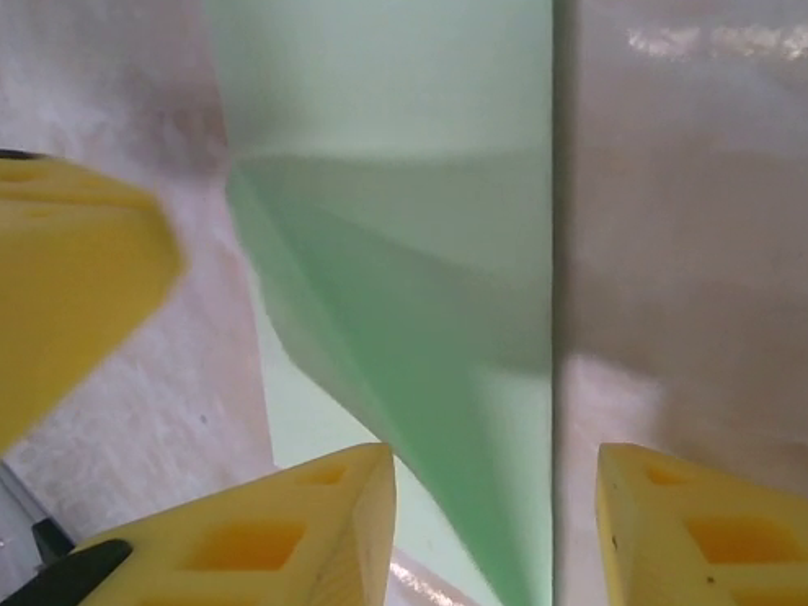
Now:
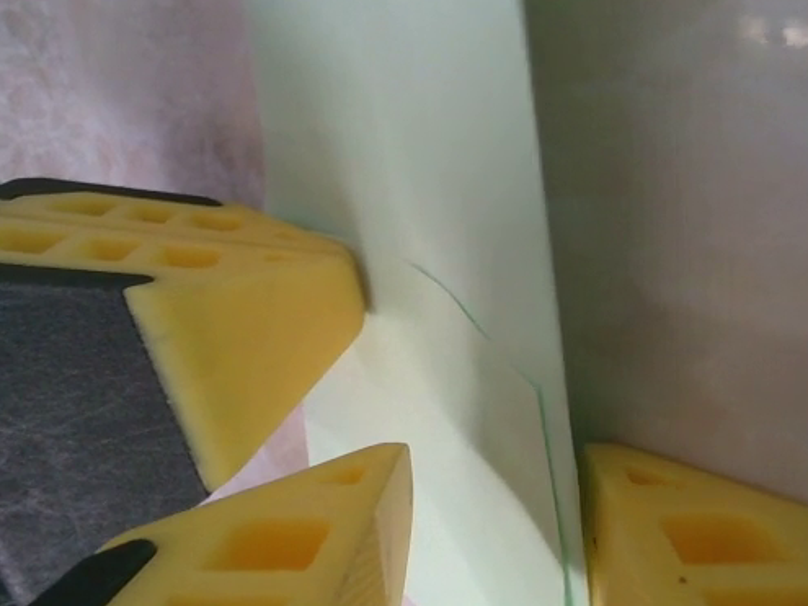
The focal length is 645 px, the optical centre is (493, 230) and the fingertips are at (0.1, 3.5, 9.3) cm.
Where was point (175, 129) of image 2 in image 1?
[132, 104]
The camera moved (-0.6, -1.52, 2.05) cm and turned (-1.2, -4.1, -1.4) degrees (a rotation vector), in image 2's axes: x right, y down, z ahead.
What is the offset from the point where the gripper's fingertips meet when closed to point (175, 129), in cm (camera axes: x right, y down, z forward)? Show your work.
Match in image 1: (132, 104)
Lens distortion: small
With the camera's turn undone = (132, 104) rotated by (1.2, 4.1, 1.4) degrees = (192, 87)
Disparity in y = 87 - 129 = -42 px
Pixels from centre = 87 - 230 = -143 px
Depth = (focal length * move down - pixels from centre * move ahead) / disparity = (645 * (-1.52) - (-143) * 2.05) / (-42) = (-980.4 - (-293.15)) / (-42) = -687.25 / (-42) = 16.4 cm
Right of the camera = (x - centre x) * depth / focal length = (175 - 493) * 16.4 / 645 = -8.1 cm
Down from the camera = (y - centre y) * depth / focal length = (129 - 230) * 16.4 / 645 = -2.6 cm
From the fingertips = (right, down, depth) - fingertips = (-8.1, -2.6, 16.4) - (0.1, 3.5, 9.3) = (-8.2, -6.1, 7.1) cm
Between the fingers? no
